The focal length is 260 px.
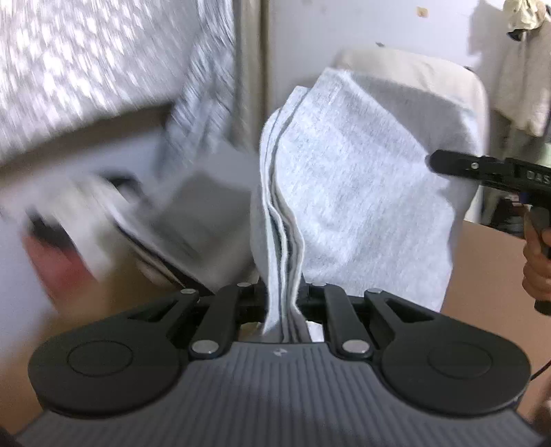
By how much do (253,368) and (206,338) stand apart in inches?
0.70

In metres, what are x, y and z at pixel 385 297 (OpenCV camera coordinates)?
(0.042, 0.028, 0.093)

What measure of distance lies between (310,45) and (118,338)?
4.499 ft

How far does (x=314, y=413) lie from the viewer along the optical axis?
0.141ft

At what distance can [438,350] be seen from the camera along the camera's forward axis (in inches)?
2.19

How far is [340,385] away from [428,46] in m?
1.341

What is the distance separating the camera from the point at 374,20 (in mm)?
850

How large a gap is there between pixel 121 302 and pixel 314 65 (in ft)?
4.142

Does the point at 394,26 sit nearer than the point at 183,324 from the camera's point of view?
No

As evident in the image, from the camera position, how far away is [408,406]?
1.62 inches

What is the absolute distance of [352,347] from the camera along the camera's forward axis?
0.206 ft

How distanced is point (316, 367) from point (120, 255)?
63.0 centimetres

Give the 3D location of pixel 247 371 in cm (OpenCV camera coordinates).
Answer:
(-0.8, 3.6, 5.6)

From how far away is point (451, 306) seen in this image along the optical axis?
47.2 cm

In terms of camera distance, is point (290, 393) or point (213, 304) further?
point (213, 304)

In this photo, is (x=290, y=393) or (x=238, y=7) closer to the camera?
(x=290, y=393)

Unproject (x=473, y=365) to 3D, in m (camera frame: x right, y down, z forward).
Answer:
(0.052, 0.037, 0.046)

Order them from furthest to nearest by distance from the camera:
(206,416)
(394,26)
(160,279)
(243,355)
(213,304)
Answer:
1. (394,26)
2. (160,279)
3. (213,304)
4. (243,355)
5. (206,416)

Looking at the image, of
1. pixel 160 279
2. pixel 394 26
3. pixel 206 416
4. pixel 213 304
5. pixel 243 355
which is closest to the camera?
pixel 206 416

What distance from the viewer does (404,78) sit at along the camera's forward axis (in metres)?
0.864

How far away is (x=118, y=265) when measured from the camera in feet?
1.774

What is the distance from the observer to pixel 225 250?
406 millimetres

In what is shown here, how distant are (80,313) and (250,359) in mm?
568
